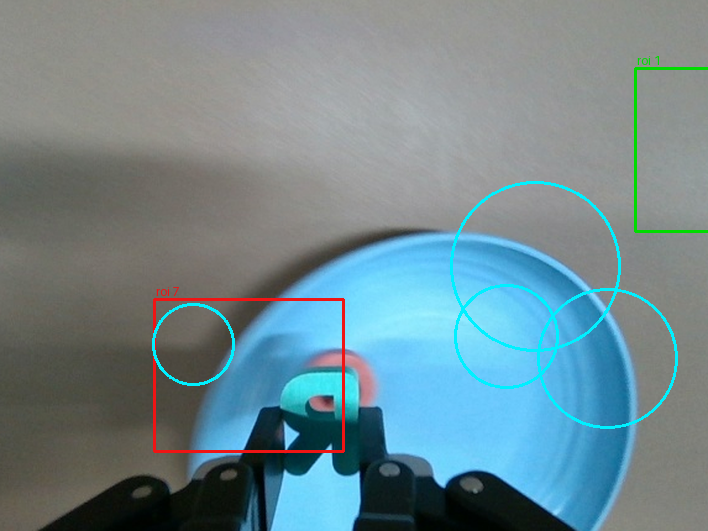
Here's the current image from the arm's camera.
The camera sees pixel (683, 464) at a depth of 270 millimetres.
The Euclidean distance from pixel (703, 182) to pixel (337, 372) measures 210 millimetres.
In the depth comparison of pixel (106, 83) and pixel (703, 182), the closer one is pixel (106, 83).
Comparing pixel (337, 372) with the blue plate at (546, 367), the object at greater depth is the blue plate at (546, 367).
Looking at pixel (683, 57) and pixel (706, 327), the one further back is pixel (706, 327).
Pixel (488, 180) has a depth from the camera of 209 millimetres.
